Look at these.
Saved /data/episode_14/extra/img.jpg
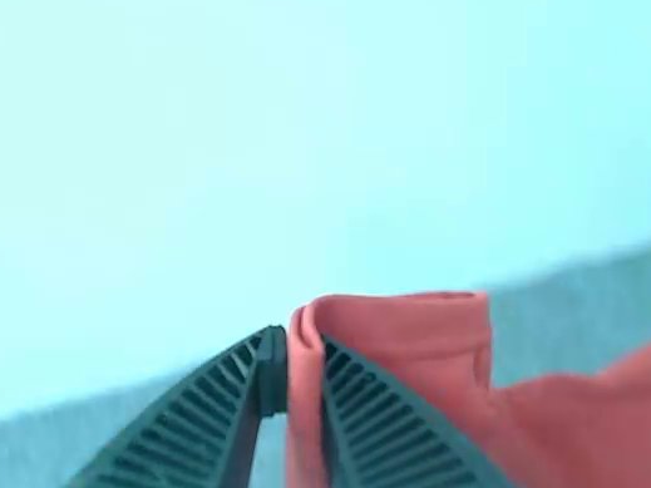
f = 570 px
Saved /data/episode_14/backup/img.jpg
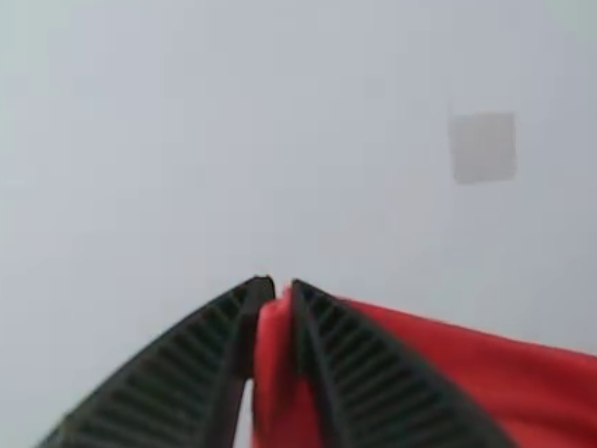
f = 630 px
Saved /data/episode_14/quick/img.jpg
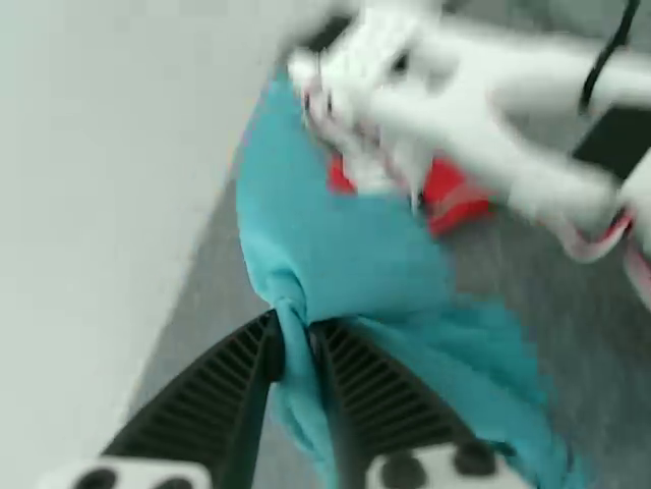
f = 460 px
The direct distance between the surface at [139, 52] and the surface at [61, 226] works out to 0.216 meters.
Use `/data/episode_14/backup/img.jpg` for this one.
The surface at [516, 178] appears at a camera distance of 0.547 meters.
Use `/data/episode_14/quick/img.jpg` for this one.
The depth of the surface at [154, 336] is 0.555 meters.
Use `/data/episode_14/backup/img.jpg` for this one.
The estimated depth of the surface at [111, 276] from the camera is 0.533 meters.
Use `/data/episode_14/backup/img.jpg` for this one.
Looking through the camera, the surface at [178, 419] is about 0.092 meters away.
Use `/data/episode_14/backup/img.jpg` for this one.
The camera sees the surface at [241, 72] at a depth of 0.507 meters.
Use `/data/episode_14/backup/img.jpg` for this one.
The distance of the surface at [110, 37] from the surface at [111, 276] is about 0.194 meters.
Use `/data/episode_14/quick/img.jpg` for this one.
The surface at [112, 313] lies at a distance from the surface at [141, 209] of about 0.121 meters.
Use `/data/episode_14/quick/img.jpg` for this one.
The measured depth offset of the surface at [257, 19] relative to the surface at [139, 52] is 0.127 meters.
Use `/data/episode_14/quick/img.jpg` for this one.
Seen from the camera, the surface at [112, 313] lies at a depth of 0.511 meters.
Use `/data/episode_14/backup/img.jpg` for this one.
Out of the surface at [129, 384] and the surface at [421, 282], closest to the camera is the surface at [129, 384].
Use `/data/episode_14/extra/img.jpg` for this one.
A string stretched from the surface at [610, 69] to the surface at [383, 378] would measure 0.498 meters.
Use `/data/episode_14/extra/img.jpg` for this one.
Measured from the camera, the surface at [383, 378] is 0.108 meters away.
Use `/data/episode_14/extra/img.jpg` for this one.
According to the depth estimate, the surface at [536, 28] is 0.472 meters from the camera.
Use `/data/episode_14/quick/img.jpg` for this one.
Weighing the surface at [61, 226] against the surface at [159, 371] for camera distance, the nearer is the surface at [61, 226].
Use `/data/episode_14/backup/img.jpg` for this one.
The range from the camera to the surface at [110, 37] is 0.493 meters.
